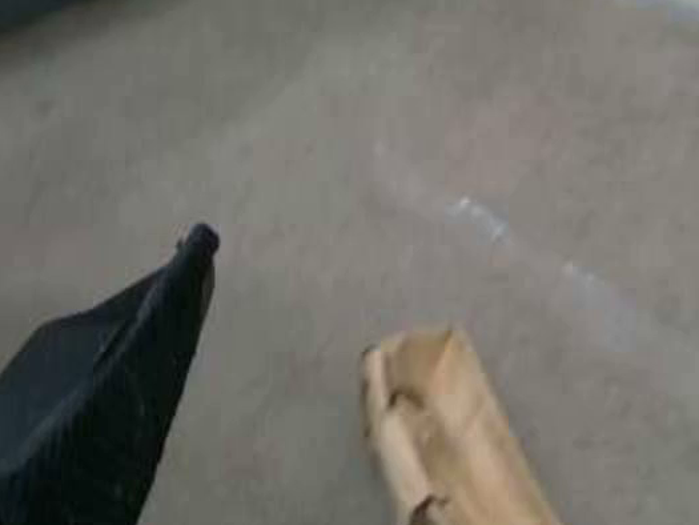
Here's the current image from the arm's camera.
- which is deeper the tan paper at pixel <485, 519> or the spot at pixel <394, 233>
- The spot at pixel <394, 233>
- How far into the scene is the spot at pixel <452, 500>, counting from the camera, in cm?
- 28.4 cm
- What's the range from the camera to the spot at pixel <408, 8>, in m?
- 0.679 m
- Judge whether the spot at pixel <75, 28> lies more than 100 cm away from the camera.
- No
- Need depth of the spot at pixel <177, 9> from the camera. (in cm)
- 70.2 cm
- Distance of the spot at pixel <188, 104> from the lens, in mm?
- 590 mm
